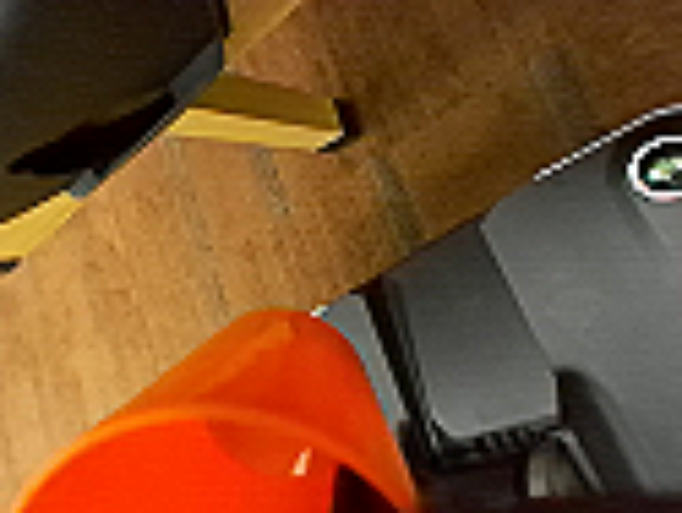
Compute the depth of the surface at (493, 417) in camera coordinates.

0.601 m

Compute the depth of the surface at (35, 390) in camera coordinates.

2.107 m

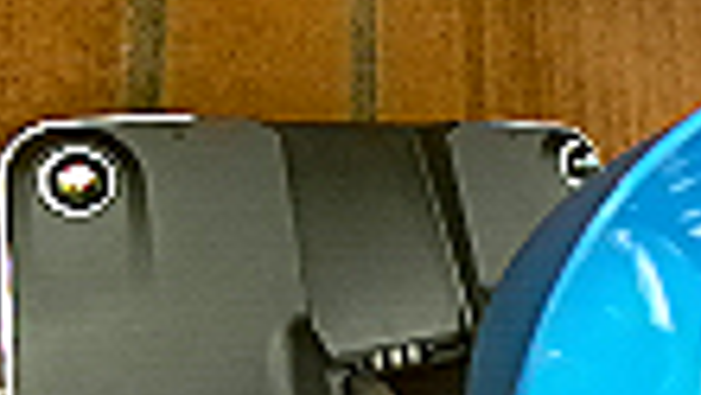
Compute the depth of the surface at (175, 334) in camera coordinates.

0.465 m

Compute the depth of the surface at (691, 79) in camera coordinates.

1.314 m

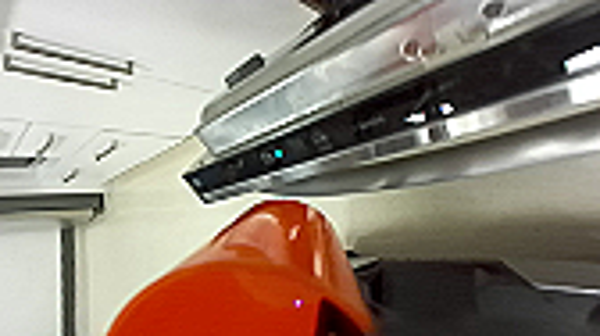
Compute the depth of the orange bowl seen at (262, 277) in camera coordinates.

0.113 m

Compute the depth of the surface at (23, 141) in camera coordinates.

1.234 m

